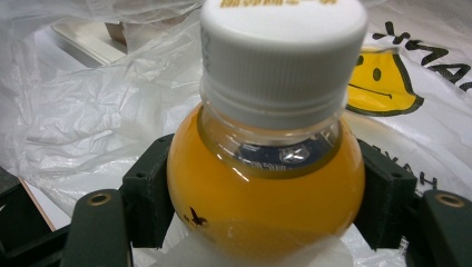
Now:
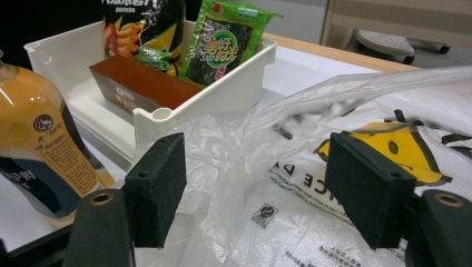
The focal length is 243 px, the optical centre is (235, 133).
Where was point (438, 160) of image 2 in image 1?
[412, 80]
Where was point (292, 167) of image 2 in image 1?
hidden
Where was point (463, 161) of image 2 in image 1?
[433, 81]
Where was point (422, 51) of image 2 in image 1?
hidden
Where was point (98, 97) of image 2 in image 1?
[105, 37]
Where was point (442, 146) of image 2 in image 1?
[417, 67]
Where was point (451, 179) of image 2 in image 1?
[422, 101]
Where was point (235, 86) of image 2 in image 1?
hidden
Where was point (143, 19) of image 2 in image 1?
out of view
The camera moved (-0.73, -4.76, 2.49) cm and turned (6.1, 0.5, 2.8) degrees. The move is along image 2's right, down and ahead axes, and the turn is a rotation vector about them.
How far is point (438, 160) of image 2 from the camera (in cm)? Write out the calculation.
Same point in image 1: (412, 80)
Lens distortion: small
Without the rotation = (412, 80) rotated by (-6.1, -0.5, -2.8) degrees = (403, 99)
Parallax in y = 99 - 160 = -61 px
Pixels from centre = 99 - 133 = -34 px
Depth = (focal length · move down - pixels from centre · move ahead) / parallax = (243 · (-4.76) - (-34) · 2.49) / (-61) = (-1156.68 - (-84.66)) / (-61) = -1072.02 / (-61) = 17.6 cm
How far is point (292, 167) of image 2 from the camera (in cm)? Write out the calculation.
Same point in image 1: hidden, so can't triangulate
Estimated depth ≈ 24.9 cm
